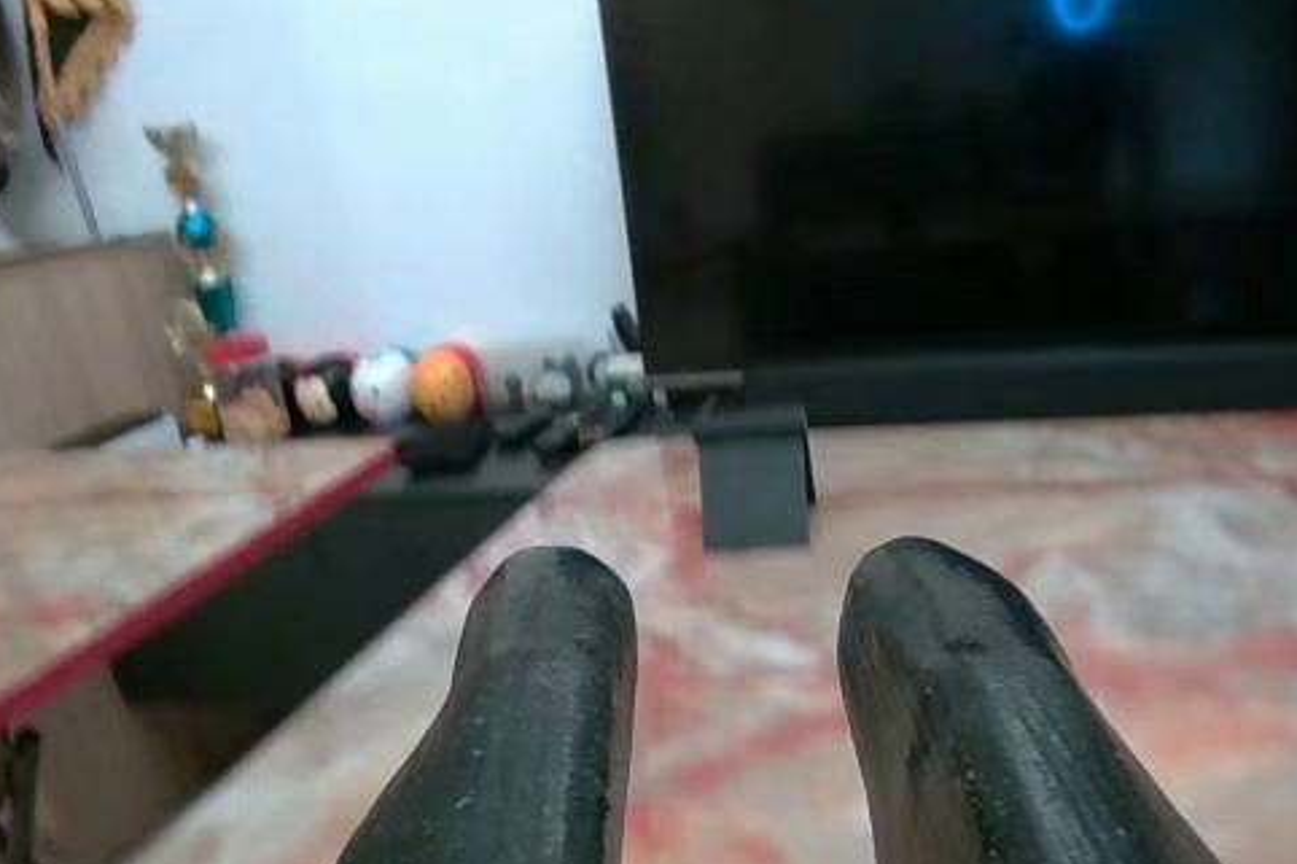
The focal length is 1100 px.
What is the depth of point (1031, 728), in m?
0.071
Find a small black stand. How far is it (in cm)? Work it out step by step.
Location: (754, 475)
Edge pixels: (700, 485), (810, 474)
Apparent size = √((810 − 700)² + (485 − 474)²) = 111 px
Physical size ≈ 6.6 cm
Depth = focal length × physical size / apparent size = 1100 × 6.6 / 111 = 65.4 cm
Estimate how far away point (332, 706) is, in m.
0.542
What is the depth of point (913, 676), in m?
0.083
